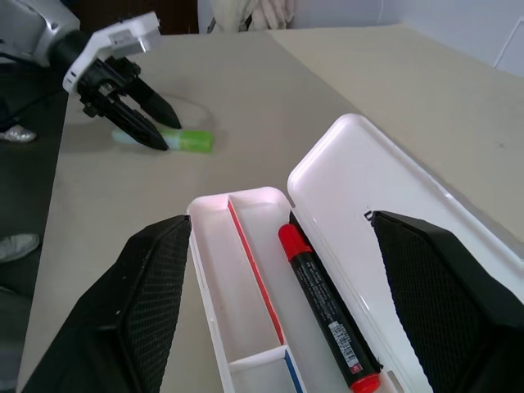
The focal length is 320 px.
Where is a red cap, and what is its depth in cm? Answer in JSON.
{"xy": [293, 245], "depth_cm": 25.3}
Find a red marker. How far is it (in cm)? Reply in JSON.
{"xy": [361, 377], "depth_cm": 18.5}
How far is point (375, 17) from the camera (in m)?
0.83
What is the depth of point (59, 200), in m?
0.30
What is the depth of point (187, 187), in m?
0.32
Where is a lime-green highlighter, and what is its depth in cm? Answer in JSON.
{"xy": [178, 139], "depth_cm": 35.9}
